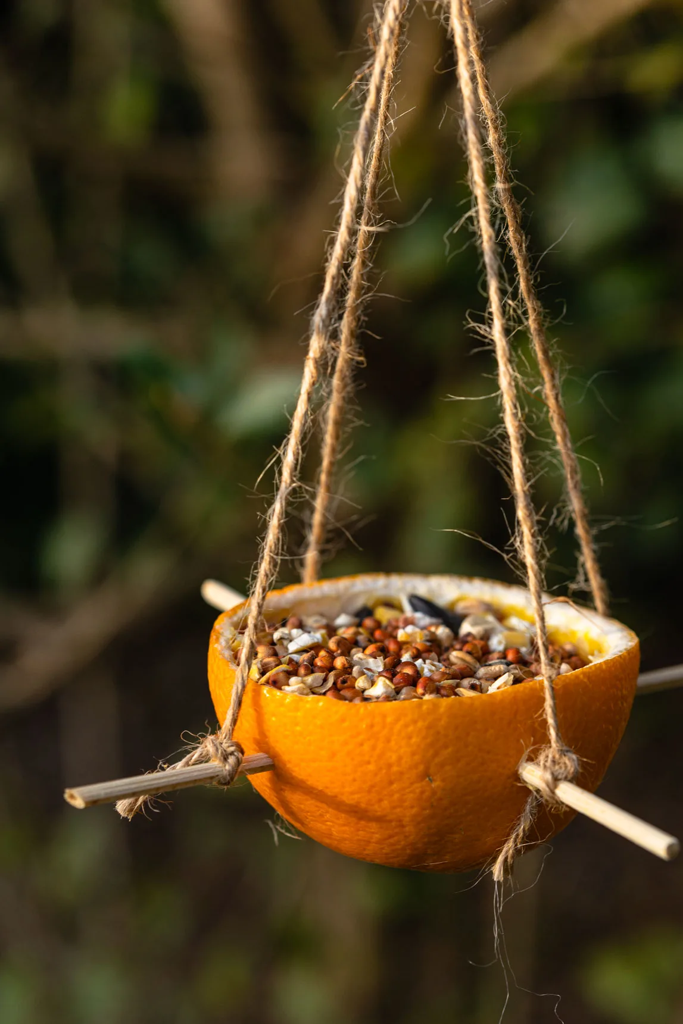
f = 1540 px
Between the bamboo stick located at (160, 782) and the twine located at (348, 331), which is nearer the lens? The bamboo stick
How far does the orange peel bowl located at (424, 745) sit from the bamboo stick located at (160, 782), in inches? 1.9 in
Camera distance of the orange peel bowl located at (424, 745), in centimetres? 27.6 cm
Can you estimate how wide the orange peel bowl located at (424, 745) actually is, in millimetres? 72 mm
